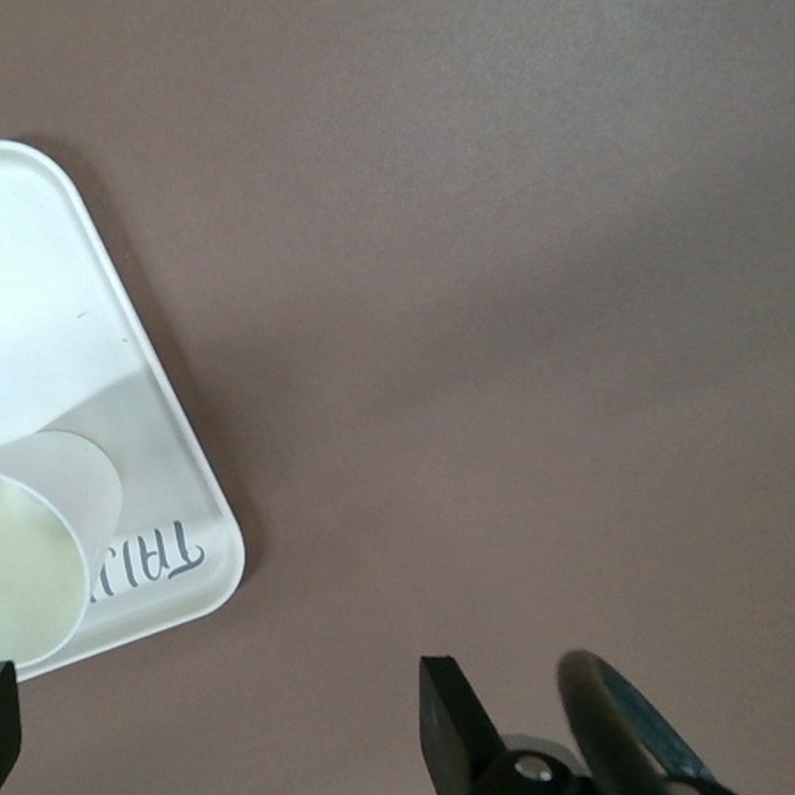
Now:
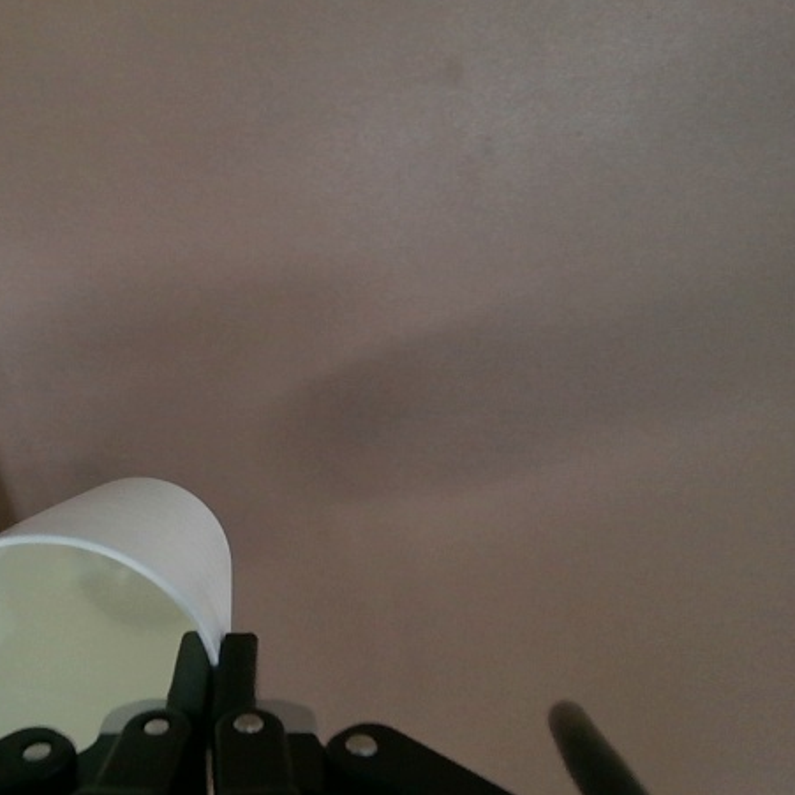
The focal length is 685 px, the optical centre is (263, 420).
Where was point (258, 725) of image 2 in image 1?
on the gripper
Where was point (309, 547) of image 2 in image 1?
[581, 488]
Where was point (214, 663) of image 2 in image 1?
on the gripper
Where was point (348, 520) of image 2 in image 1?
[623, 452]
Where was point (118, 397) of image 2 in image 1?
[359, 351]
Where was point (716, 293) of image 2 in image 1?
out of view
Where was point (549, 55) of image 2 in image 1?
out of view
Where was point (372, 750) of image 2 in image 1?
on the gripper
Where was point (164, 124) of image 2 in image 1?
[389, 41]
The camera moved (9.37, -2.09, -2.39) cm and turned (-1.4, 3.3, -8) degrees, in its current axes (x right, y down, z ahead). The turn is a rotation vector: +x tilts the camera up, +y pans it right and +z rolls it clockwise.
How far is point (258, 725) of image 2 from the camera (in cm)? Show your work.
In image 1: it moves with the camera, so can't triangulate
Depth by eye: about 11.7 cm
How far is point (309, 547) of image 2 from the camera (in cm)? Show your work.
In image 1: (581, 488)
Lens distortion: small
With the camera's turn undone = (581, 488) rotated by (1.4, -3.3, 8) degrees = (523, 509)
Parallax in x = 523 - 309 = 214 px
Pixels from centre = 523 - 263 = 260 px
Depth = (focal length * move right - pixels from centre * move ahead) / parallax = (685 * 9.37 - 260 * (-2.39)) / 214 = (6418.45 - (-621.4)) / 214 = 7039.85 / 214 = 32.9 cm
